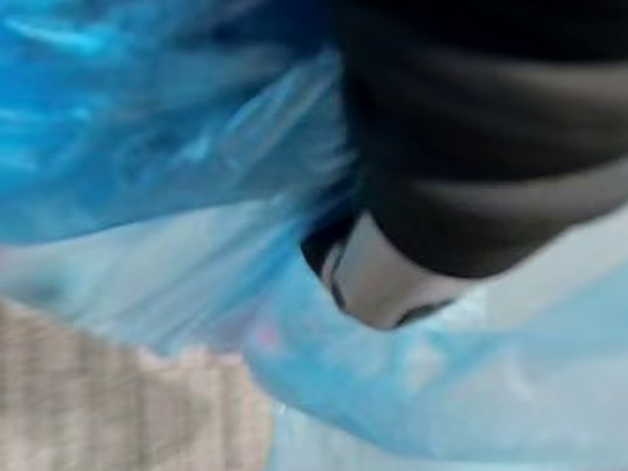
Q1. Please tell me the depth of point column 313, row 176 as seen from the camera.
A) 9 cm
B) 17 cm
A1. A)

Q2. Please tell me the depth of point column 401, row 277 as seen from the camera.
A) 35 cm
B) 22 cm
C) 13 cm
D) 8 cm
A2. D)

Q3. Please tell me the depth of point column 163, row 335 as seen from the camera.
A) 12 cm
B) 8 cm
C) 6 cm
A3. A)

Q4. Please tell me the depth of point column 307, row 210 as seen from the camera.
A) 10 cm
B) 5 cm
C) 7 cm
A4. A)

